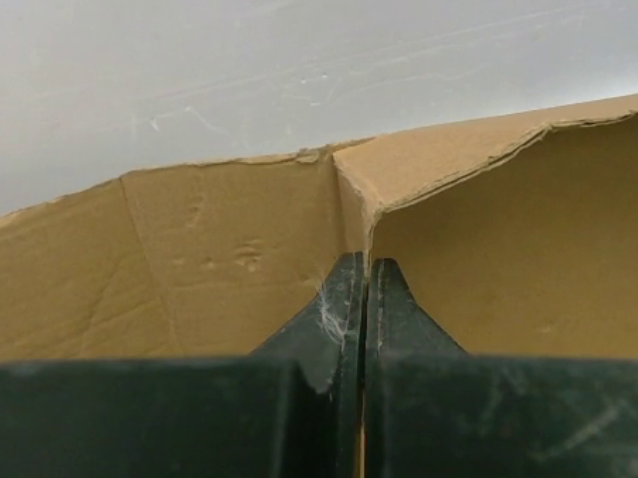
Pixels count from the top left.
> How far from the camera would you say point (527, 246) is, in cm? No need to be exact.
Approximately 20 cm.
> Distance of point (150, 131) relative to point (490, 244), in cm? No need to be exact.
Approximately 30 cm.
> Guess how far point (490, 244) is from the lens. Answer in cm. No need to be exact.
Approximately 19 cm.
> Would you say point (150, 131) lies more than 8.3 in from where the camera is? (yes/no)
Yes.
